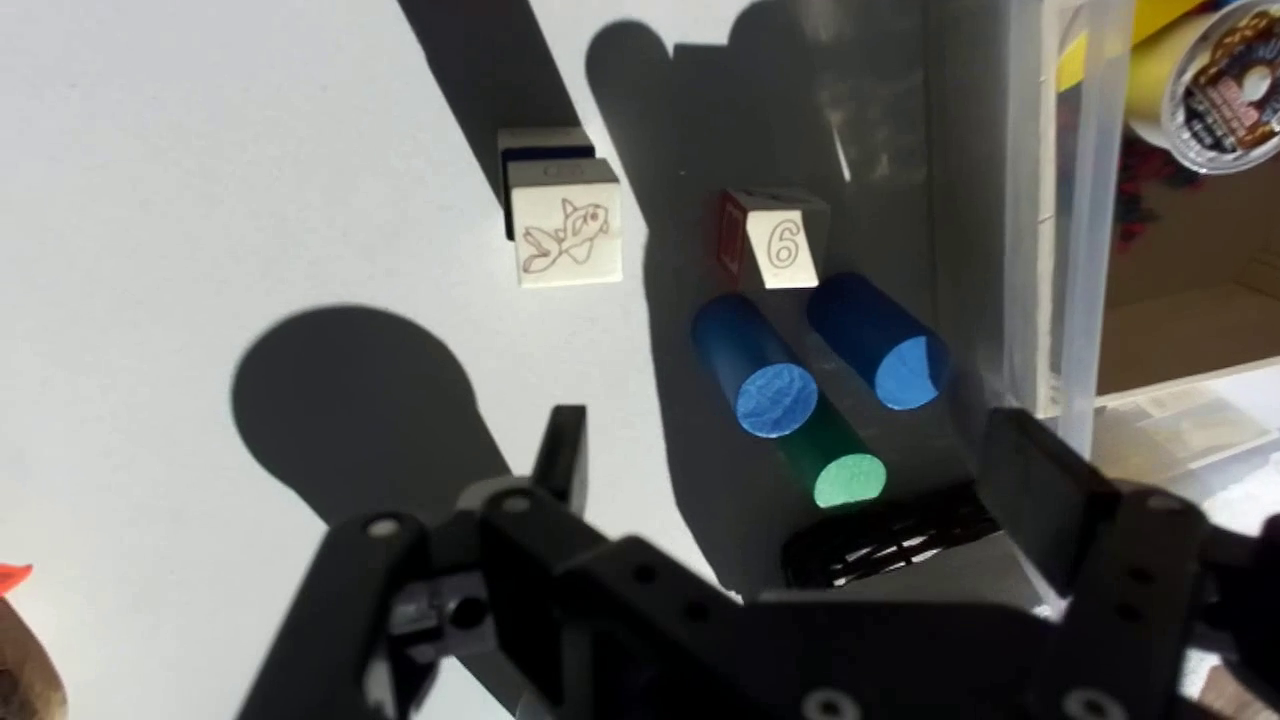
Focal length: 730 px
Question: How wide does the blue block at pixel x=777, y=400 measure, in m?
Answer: roughly 0.027 metres

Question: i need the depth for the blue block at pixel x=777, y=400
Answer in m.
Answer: roughly 0.245 metres

